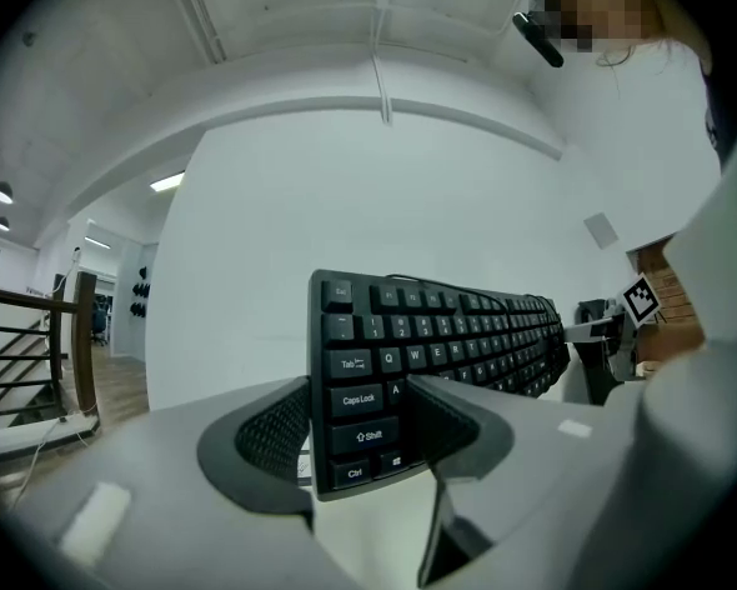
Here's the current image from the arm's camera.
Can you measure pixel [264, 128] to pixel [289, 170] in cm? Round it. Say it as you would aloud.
thirty-eight centimetres
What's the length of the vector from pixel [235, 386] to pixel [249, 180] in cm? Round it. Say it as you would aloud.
seventy-eight centimetres
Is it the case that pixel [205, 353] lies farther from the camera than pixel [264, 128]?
no
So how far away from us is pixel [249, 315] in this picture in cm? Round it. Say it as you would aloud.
fifty-five centimetres
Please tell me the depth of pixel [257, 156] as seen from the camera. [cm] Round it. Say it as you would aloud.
sixty-three centimetres
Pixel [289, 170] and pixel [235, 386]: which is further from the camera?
pixel [289, 170]
